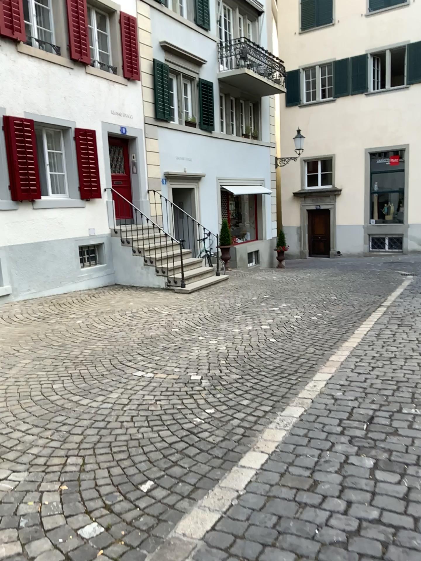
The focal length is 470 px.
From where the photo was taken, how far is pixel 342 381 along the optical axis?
13.0 ft

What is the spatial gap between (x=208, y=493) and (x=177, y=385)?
64.2 inches

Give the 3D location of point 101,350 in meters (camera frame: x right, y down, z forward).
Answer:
(-1.18, 0.76, 4.96)

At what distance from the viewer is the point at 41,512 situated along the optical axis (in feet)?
7.21

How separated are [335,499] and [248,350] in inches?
107

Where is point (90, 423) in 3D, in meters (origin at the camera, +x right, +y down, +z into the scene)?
(-0.84, 1.00, 3.22)

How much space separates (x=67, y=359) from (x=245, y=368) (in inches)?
69.6

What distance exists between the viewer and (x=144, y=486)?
7.98 feet

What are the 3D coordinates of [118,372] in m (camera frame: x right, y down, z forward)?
(-0.86, 0.86, 4.29)

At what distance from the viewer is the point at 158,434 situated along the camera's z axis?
3064 mm

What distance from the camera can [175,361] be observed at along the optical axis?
4629 millimetres

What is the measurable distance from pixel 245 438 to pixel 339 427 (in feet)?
2.08

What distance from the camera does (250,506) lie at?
224 cm

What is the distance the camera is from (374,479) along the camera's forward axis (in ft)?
7.95

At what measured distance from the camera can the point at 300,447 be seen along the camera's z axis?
2.82 metres

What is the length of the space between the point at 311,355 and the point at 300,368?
43 cm

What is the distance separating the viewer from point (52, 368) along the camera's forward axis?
4375 mm
